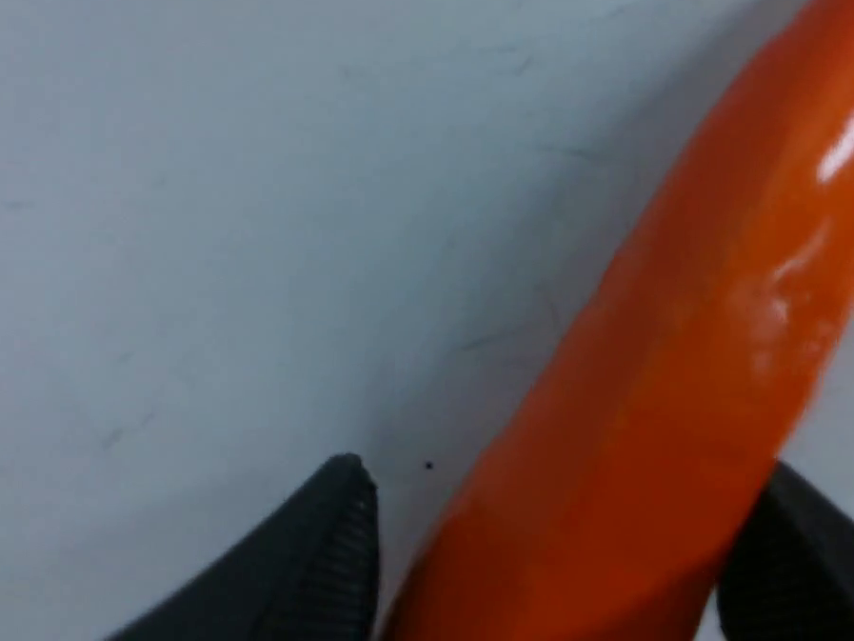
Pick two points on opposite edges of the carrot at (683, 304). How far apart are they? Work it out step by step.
True span ≈ 2.5 cm
Opposite edges: (611, 262), (816, 382)
Span in the image = √((816 - 611)² + (382 - 262)²) = 238 px
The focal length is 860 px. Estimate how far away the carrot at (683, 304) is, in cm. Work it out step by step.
Distance = focal length × true span / span in the image = 860 × 2.5 / 238 = 9.0 cm
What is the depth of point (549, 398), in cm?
9.5
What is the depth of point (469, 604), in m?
0.09
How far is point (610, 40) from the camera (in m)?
0.11
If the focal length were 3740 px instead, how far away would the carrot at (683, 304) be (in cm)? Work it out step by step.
Distance = focal length × true span / span in the image = 3740 × 2.5 / 238 = 39.3 cm
